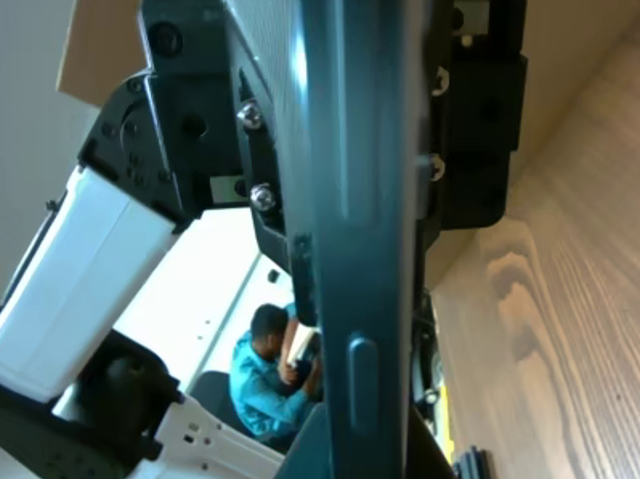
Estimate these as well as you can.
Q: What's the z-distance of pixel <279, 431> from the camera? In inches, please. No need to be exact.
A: Depth: 93 inches.
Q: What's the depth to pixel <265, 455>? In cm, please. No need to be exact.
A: Looks like 43 centimeters.
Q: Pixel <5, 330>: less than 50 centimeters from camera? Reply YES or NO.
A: YES
